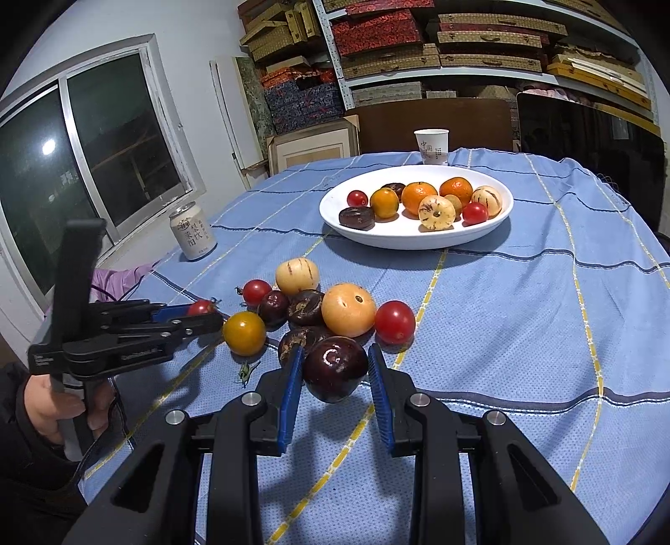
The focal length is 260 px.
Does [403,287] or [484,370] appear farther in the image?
[403,287]

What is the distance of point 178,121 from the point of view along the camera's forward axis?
3.329ft

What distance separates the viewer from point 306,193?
509 mm

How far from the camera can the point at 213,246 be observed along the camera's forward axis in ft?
1.354

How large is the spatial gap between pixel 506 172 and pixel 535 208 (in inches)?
7.01

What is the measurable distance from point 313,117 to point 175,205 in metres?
0.993

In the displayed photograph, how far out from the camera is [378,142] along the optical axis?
1.231 m

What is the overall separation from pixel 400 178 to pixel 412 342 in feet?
1.032

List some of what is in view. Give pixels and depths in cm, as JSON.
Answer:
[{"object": "dark purple plum", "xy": [335, 369], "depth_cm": 10.6}]

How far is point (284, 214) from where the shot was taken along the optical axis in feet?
1.440

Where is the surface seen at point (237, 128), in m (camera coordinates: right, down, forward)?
(-0.633, -1.001, 1.327)

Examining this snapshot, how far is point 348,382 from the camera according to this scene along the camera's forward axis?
0.353 feet

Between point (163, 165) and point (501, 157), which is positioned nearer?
point (501, 157)

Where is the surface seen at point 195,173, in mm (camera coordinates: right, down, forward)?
(-819, -650, 1226)

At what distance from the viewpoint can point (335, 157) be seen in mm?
1335

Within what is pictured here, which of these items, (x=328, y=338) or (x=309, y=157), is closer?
(x=328, y=338)

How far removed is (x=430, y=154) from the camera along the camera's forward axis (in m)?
0.447

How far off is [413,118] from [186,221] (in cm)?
121.9
